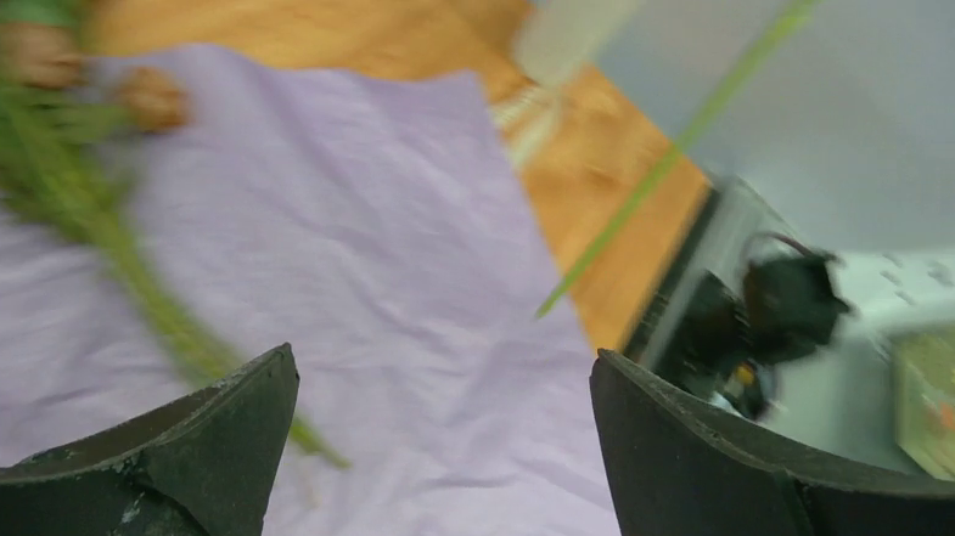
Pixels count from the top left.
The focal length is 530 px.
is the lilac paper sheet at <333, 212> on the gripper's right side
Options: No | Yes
No
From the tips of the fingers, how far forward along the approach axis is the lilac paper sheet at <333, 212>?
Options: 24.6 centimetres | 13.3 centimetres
24.6 centimetres
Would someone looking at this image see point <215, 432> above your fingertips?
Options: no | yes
no
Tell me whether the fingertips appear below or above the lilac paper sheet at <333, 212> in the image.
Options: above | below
below
